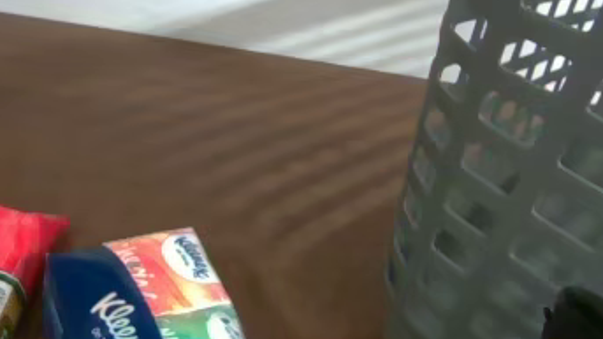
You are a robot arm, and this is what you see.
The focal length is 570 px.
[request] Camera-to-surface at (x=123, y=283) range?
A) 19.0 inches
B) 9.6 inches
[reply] B
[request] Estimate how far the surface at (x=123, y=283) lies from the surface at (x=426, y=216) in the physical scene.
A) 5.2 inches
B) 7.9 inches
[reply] A
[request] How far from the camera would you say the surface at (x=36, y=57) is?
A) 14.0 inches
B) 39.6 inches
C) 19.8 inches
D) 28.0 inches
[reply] C
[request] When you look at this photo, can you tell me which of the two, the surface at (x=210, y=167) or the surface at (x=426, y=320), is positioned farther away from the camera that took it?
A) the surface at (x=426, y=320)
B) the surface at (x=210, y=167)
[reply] B
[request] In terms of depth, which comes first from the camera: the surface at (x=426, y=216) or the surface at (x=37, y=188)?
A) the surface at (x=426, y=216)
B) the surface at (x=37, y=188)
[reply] A
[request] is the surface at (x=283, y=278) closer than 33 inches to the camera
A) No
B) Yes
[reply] B
